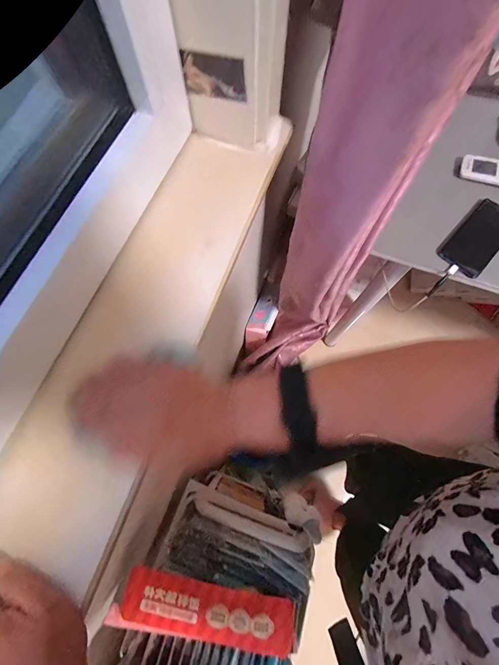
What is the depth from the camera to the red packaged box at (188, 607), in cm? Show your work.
Edge pixels: (112, 603), (295, 639)
True size across the line of sight ≈ 25.9 cm
Size in pixels = √((295 − 112)² + (639 − 603)²) = 187 px
Focal length ≈ 300 px
Distance = focal length × true size ÷ size in pixels = 300 × 25.9 ÷ 187 = 41.6 cm
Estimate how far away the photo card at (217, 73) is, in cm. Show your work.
Edge pixels: (179, 50), (246, 101)
True size across the line of sight ≈ 8.8 cm
Size in pixels = √((246 − 179)² + (101 − 50)²) = 84 px
Distance = focal length × true size ÷ size in pixels = 300 × 8.8 ÷ 84 = 31.4 cm
